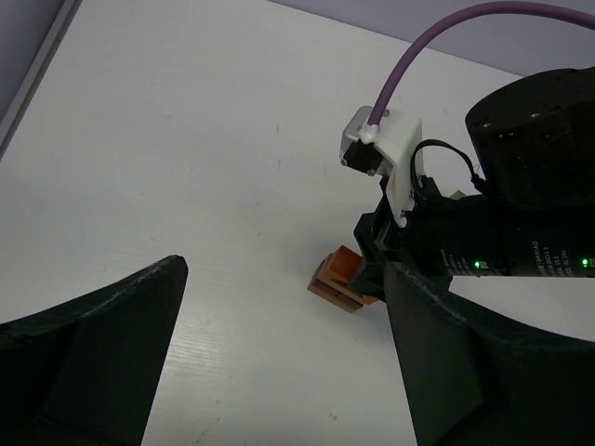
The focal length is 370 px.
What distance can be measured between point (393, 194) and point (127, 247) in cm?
29.2

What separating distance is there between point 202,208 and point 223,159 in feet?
0.24

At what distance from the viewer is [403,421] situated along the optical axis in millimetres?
390

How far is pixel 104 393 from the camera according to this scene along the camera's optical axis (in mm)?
90

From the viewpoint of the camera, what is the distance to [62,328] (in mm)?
75

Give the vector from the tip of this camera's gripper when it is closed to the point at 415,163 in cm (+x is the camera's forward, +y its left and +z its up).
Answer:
(9.1, -8.4, 5.8)

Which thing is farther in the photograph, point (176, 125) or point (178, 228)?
point (176, 125)

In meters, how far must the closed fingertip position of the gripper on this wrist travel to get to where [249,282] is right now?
0.27

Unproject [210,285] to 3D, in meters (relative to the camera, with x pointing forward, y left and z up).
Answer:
(0.396, 0.094, -0.064)

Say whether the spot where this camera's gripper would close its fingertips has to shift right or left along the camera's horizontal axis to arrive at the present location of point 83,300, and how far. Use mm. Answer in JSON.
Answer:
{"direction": "left", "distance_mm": 51}

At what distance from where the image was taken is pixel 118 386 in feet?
0.32

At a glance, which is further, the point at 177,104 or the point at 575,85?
the point at 177,104

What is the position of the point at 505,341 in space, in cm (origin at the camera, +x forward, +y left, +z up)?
(6.7, -3.9, -2.1)

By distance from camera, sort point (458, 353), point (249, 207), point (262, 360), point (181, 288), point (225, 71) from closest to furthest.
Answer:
point (458, 353), point (181, 288), point (262, 360), point (249, 207), point (225, 71)

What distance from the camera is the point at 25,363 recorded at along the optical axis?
0.06 metres

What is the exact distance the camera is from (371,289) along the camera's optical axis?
33.2cm

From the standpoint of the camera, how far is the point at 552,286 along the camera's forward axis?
1.676 ft

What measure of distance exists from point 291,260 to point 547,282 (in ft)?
1.22

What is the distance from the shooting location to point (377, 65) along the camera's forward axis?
0.60 meters

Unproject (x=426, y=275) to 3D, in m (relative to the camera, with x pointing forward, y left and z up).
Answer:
(0.269, -0.095, -0.036)

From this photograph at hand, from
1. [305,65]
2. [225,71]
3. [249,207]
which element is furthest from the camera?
[305,65]

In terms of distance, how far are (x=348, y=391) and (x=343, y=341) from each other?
5.2 cm

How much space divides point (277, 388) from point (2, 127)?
42.4 centimetres

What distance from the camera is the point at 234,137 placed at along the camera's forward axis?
477 mm

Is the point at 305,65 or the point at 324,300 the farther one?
the point at 305,65

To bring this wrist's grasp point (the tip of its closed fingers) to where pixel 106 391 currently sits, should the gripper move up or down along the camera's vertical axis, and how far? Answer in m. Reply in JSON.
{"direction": "down", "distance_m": 0.025}

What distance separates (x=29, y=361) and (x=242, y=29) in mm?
592
